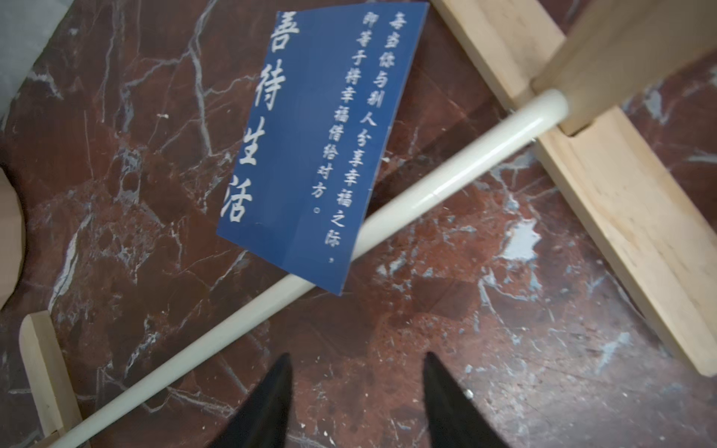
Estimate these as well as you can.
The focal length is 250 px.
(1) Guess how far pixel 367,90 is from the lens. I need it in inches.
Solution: 5.2 in
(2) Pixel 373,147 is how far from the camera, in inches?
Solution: 4.9 in
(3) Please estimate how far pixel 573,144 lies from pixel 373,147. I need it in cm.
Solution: 8.7 cm
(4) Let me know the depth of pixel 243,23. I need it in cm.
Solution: 17.3 cm
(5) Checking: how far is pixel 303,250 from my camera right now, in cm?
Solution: 13.2 cm
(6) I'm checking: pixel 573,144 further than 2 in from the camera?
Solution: Yep
